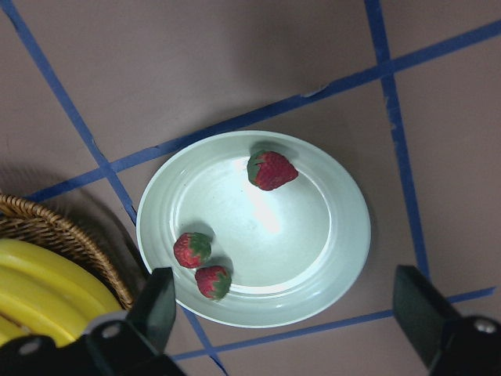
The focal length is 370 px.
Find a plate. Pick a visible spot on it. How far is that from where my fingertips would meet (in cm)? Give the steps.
Where the fingertips would meet: pixel (282, 275), depth ≈ 15.9 cm
Plate: pixel (306, 234), depth ≈ 32.5 cm
Ahead = object depth − fingertip depth = 32.5 − 15.9 = 16.6 cm
Right of the fingertips ≈ 3.3 cm
Down from the fingertips ≈ 0.4 cm
Distance = √(ahead² + right² + down²) = √(16.6² + 3.3² + 0.4²) = 16.9 cm
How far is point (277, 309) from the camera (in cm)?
35.4
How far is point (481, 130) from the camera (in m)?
0.283
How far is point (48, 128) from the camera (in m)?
0.298
